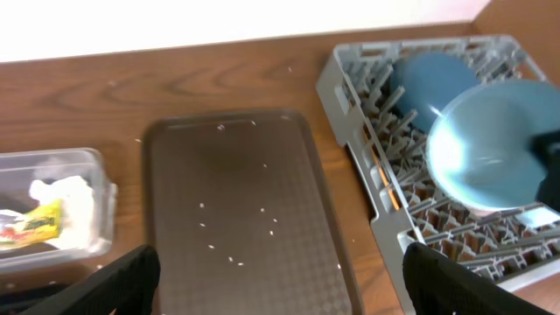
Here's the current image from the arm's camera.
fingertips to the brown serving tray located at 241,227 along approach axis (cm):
28.6
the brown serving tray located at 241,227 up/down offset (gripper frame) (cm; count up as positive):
-22.8
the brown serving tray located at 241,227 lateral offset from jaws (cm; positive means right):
-6.4
